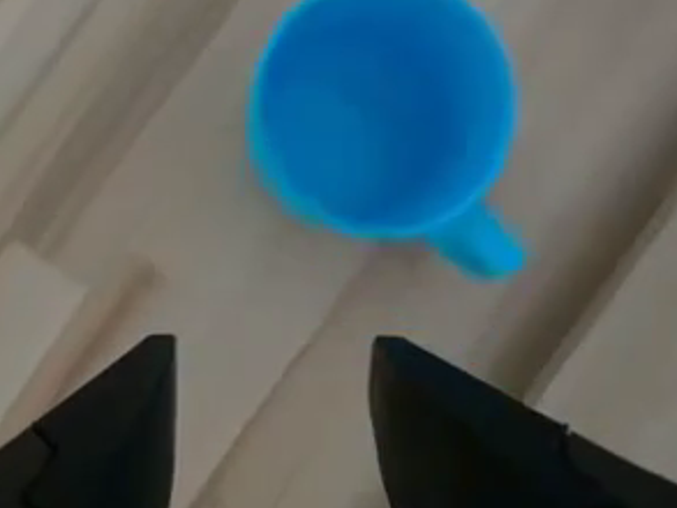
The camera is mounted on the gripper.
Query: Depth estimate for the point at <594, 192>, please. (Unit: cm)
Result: around 35.7 cm
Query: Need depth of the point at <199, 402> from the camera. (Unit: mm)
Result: around 334 mm
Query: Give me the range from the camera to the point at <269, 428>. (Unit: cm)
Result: around 34.0 cm
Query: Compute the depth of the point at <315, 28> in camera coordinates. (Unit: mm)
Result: around 273 mm
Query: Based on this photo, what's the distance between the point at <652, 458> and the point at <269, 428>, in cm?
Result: around 15.7 cm
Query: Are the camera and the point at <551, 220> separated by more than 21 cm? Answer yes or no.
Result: yes
